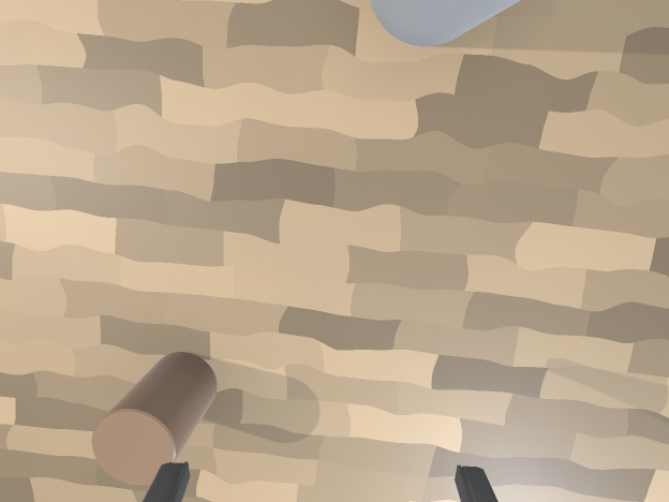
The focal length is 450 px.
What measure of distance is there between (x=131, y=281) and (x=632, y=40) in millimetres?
305

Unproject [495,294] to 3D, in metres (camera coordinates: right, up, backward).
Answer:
(0.094, -0.025, -0.260)

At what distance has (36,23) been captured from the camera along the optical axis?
245mm

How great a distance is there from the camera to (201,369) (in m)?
0.270

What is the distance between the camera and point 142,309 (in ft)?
0.905

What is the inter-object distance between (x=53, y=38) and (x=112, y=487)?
28.2 centimetres

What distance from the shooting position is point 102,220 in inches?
10.46

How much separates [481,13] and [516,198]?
0.405ft

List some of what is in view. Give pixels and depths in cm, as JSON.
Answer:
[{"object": "cylinder", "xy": [154, 418], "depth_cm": 21.6}]

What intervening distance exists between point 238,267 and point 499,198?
154mm

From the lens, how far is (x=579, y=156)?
242 millimetres

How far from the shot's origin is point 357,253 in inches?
10.25

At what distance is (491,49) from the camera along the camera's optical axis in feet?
0.767

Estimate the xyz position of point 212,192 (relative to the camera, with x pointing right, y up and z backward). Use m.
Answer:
(-0.070, 0.033, -0.258)

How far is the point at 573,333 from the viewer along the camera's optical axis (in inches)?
10.32
